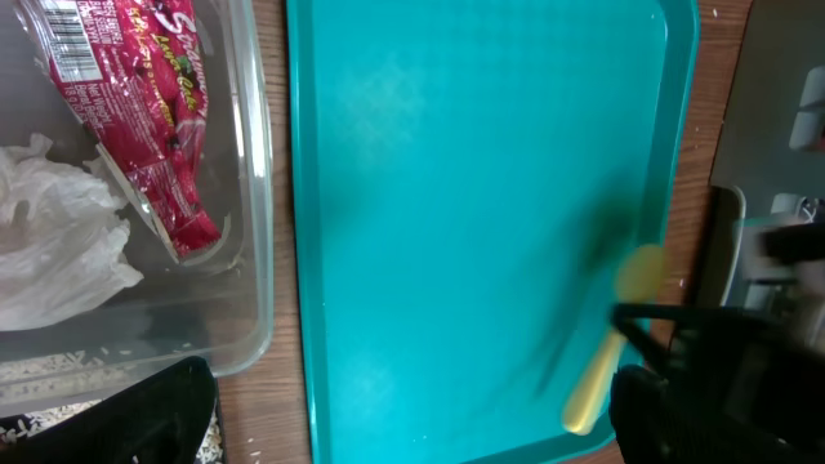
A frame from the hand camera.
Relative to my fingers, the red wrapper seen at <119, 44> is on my left.
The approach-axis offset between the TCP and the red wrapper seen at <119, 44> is 147 millimeters.
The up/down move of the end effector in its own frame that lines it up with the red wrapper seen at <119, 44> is 66 millimeters up.
